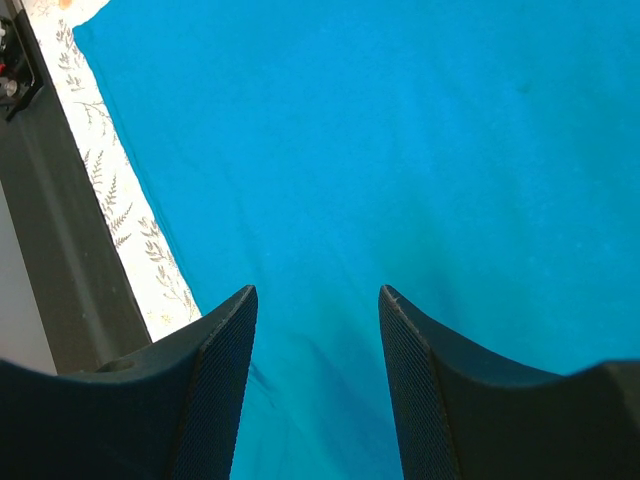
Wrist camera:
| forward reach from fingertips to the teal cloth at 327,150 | 0.140 m |
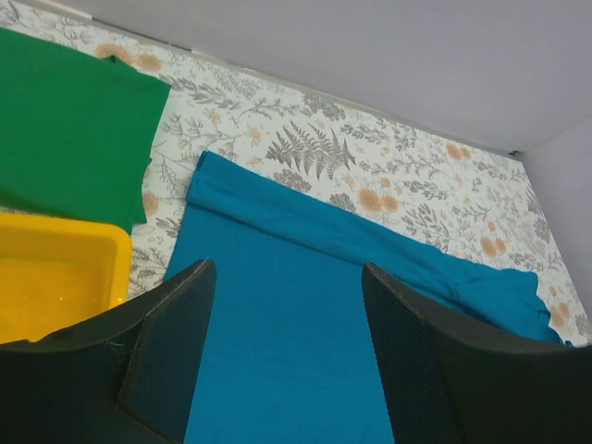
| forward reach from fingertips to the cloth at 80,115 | 0.233 m |
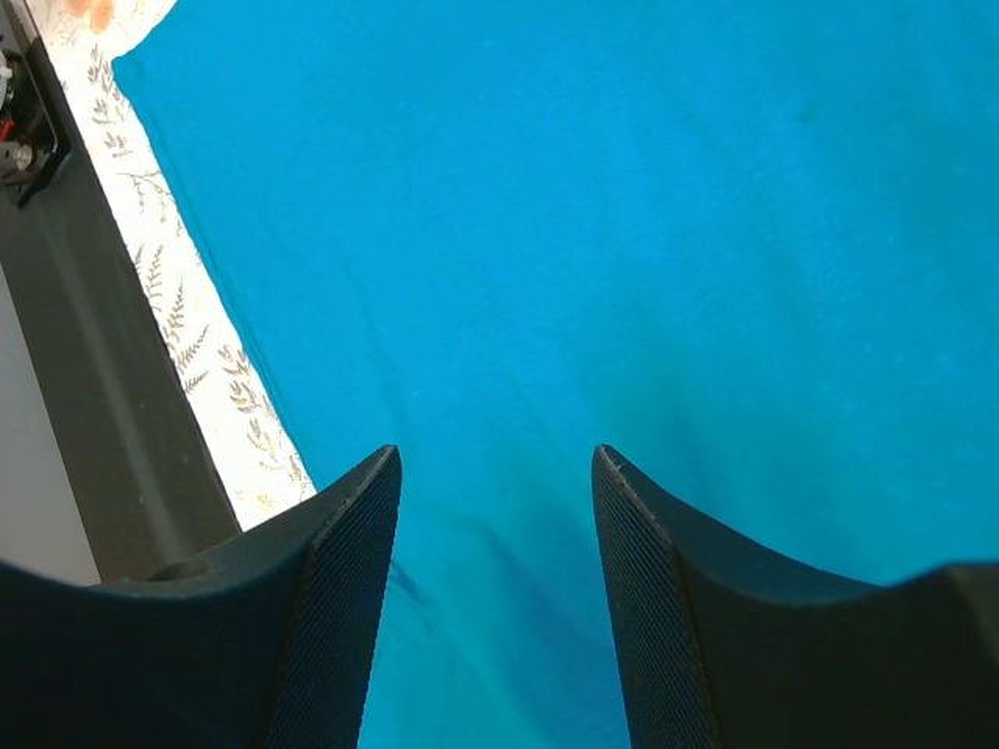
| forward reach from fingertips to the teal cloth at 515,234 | 0.137 m |
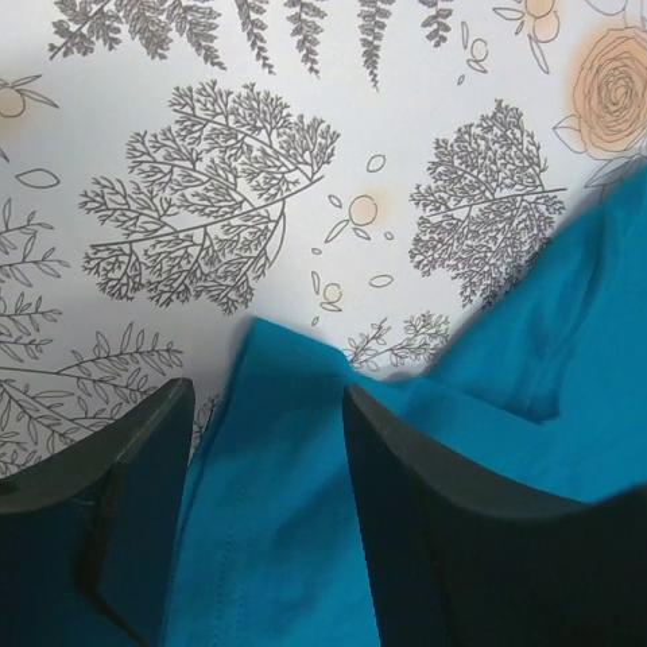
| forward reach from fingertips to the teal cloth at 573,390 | 0.027 m |
